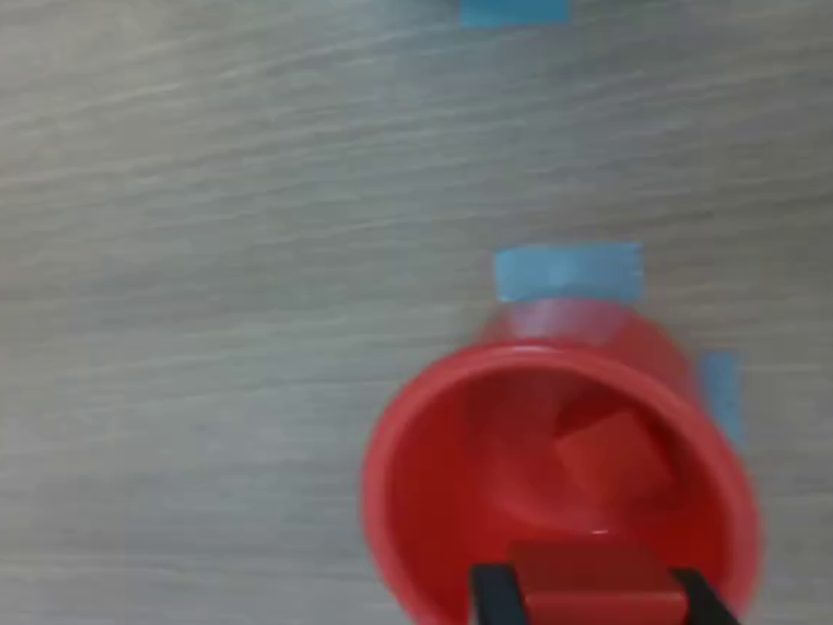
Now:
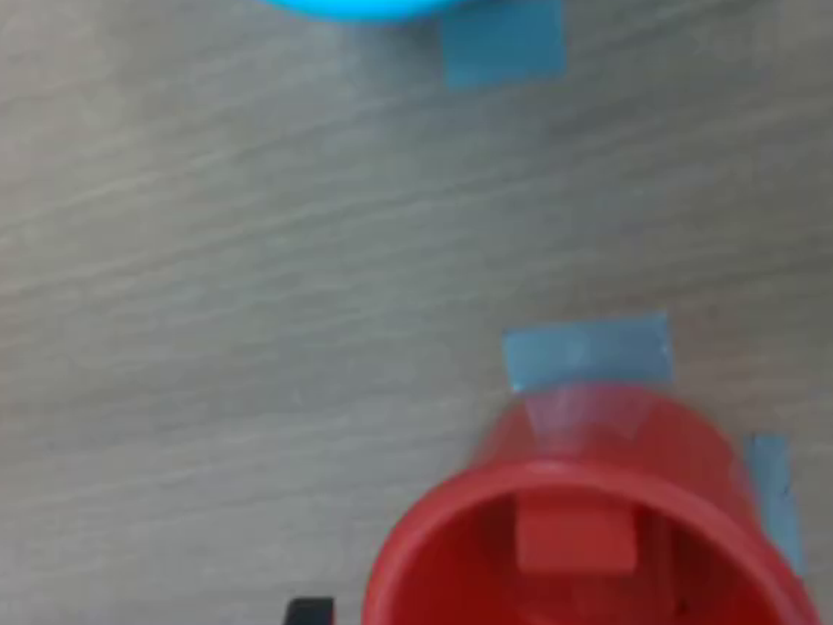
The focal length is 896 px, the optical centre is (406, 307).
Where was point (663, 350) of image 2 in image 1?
[630, 273]
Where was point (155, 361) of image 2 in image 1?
[172, 255]
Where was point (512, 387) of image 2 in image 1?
[499, 297]
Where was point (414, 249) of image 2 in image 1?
[420, 169]
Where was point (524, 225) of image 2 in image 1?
[521, 154]
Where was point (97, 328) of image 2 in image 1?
[120, 222]
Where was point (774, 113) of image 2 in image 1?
[746, 71]
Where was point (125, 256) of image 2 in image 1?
[152, 157]
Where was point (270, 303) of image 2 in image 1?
[284, 210]
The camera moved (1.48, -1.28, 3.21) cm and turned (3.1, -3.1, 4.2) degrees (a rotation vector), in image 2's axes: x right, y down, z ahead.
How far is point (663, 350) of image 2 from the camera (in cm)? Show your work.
Same point in image 1: (630, 273)
Lens distortion: small
With the camera's turn undone = (630, 273) rotated by (-3.1, 3.1, -4.2) degrees = (681, 303)
Parallax in y = 303 - 350 = -47 px
Pixels from centre = 303 - 307 = -4 px
Depth = (focal length * move down - pixels from centre * move ahead) / parallax = (896 * (-1.28) - (-4) * 3.21) / (-47) = (-1146.88 - (-12.84)) / (-47) = -1134.04 / (-47) = 24.1 cm
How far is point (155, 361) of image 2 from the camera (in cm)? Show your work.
Same point in image 1: (172, 255)
Lens distortion: small
With the camera's turn undone = (172, 255) rotated by (-3.1, 3.1, -4.2) degrees = (222, 319)
Parallax in x = 222 - 155 = 67 px
Pixels from centre = 222 - 406 = -184 px
Depth = (focal length * move right - pixels from centre * move ahead) / parallax = (896 * 1.48 - (-184) * 3.21) / 67 = (1326.08 - (-590.64)) / 67 = 1916.72 / 67 = 28.6 cm
